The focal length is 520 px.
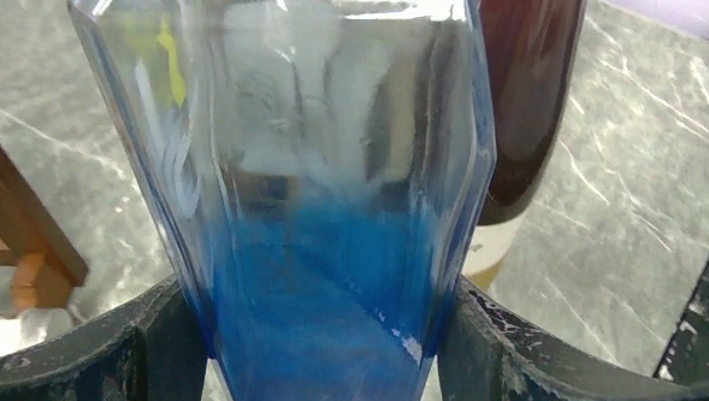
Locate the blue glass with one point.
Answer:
(320,282)

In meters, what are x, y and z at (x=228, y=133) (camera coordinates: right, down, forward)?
(-0.017, -0.009, 0.071)

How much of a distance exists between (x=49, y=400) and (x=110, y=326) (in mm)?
31

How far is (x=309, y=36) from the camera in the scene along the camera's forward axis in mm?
64

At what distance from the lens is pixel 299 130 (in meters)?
0.07

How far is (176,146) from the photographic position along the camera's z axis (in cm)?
7.3

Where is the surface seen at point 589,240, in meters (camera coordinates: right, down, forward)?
(0.175, 0.030, 0.387)

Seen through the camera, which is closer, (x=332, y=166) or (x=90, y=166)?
(x=332, y=166)

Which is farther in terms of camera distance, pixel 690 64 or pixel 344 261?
pixel 690 64

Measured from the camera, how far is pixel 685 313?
35.3 centimetres

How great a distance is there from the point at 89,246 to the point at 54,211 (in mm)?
47

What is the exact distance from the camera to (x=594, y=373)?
7.5 cm

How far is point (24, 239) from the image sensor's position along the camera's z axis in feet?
0.99

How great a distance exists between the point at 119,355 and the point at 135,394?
0.034ft

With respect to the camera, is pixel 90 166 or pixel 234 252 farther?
pixel 90 166

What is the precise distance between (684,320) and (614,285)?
0.157ft

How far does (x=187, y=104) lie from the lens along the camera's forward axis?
6.9 cm

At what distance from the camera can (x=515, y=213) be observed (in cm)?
26.5
